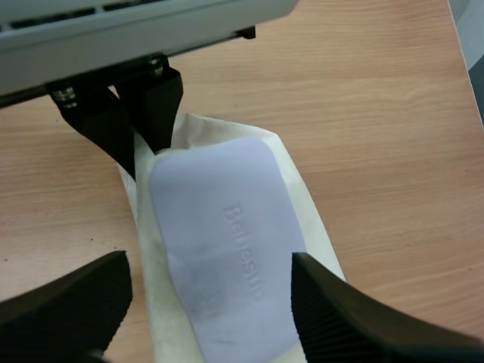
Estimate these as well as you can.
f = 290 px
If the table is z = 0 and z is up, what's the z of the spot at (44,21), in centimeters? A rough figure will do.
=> 17 cm
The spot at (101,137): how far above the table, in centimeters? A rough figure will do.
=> 9 cm
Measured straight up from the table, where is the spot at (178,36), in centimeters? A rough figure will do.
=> 15 cm
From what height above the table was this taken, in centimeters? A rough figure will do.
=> 23 cm
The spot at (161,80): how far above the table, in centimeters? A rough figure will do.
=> 10 cm
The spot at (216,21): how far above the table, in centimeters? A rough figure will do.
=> 15 cm
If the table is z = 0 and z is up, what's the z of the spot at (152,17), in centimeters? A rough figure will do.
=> 16 cm
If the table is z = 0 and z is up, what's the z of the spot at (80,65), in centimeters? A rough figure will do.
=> 15 cm
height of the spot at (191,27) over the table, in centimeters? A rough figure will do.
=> 15 cm
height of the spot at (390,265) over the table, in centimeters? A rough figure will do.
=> 0 cm
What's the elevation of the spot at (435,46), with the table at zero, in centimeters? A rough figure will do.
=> 0 cm
